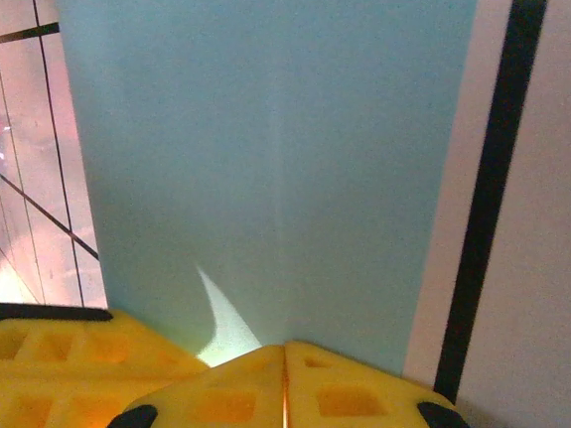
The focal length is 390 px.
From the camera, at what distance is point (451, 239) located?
0.200 ft

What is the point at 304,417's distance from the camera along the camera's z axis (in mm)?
60

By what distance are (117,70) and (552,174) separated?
11.8 centimetres

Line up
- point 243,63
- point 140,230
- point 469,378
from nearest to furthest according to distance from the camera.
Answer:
point 469,378, point 243,63, point 140,230

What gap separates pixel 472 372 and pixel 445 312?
1.0cm

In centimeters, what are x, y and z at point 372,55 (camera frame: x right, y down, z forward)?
(1.5, -2.6, 6.6)

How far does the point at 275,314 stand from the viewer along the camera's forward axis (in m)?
0.096

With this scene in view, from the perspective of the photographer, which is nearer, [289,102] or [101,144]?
[289,102]

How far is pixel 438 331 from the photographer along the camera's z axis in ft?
0.216

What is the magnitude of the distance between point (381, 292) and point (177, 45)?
0.077 m

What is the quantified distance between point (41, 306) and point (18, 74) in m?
0.174

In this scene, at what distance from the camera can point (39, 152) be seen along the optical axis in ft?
0.719

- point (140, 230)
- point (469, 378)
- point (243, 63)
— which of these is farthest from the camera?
point (140, 230)

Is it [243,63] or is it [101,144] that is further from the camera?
[101,144]

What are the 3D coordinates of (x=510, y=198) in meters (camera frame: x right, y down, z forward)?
(0.031, -0.002, 0.054)

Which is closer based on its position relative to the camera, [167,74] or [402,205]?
[402,205]

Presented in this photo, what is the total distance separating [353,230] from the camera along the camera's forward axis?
2.98 inches

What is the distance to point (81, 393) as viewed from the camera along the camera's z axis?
0.081 metres

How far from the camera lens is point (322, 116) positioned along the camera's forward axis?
0.076 m

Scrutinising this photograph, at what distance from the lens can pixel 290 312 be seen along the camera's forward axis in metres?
0.092

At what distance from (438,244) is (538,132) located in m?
0.021

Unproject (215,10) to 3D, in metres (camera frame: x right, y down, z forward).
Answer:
(-0.015, -0.045, 0.087)

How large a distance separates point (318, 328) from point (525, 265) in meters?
0.046
